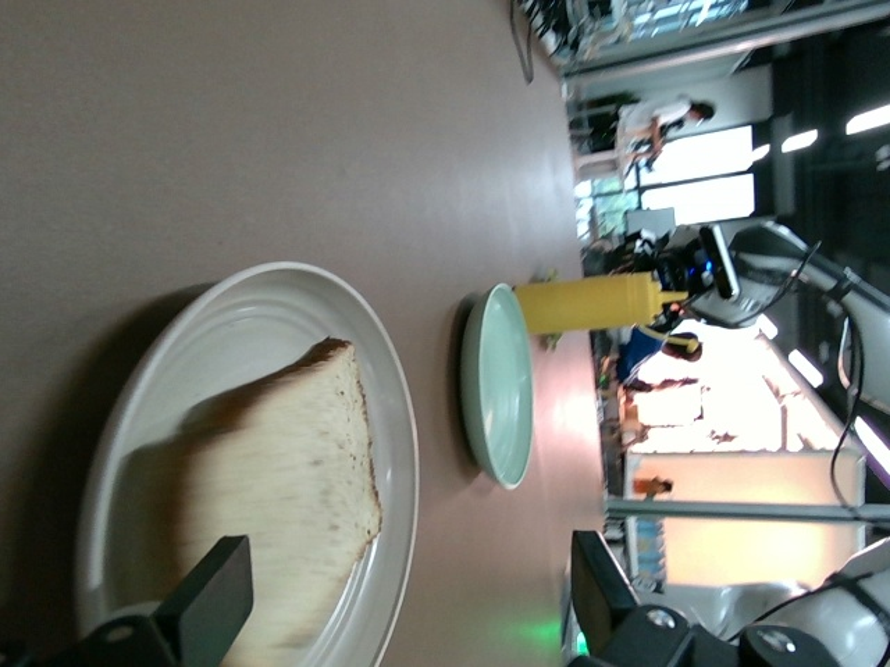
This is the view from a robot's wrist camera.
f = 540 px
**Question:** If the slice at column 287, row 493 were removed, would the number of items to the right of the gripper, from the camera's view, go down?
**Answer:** no

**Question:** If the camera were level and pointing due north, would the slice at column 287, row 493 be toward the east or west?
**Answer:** west

